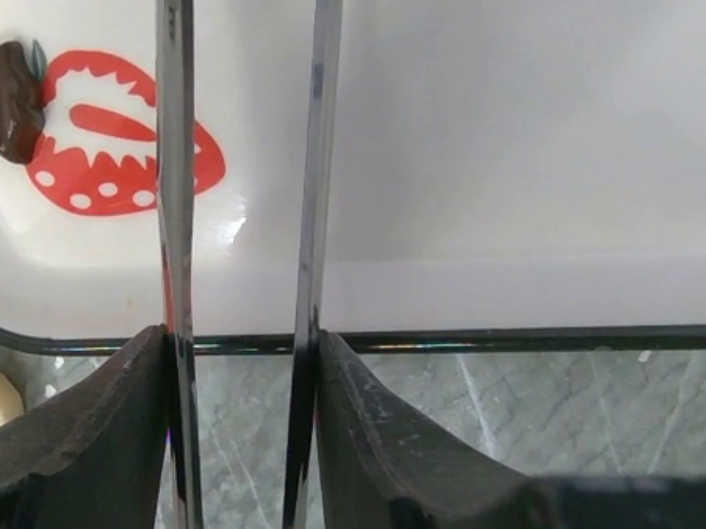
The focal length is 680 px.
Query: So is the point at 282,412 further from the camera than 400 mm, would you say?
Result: No.
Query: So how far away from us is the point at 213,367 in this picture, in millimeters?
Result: 205 mm.
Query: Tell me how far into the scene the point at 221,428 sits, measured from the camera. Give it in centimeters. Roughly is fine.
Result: 21 cm.
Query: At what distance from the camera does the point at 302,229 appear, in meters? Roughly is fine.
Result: 0.19 m.
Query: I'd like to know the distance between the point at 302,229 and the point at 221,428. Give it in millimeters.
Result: 70 mm.
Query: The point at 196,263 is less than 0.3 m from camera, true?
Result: Yes.
